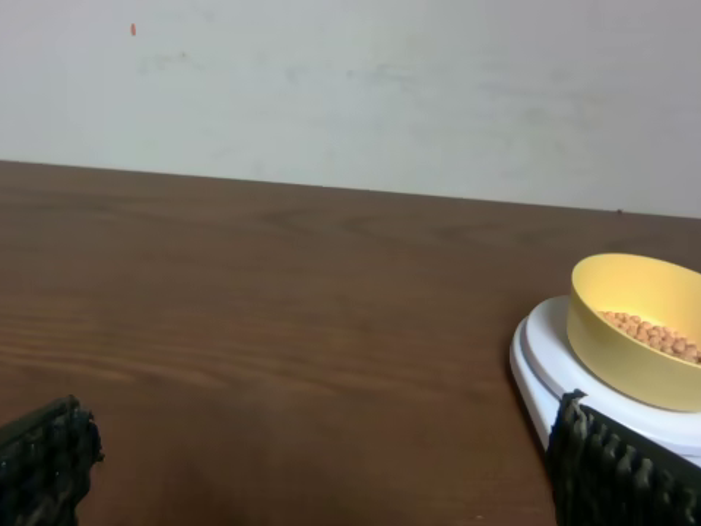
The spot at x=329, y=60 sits 53.5 cm from the camera.
